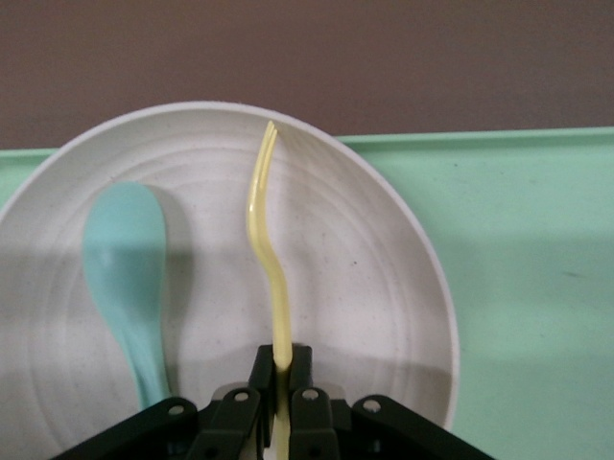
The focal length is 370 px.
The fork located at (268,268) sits 16 cm from the camera.
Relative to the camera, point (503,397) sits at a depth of 16 cm.
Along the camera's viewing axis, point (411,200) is 17 cm out.
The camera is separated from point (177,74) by 17 cm.
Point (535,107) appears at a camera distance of 16 cm.
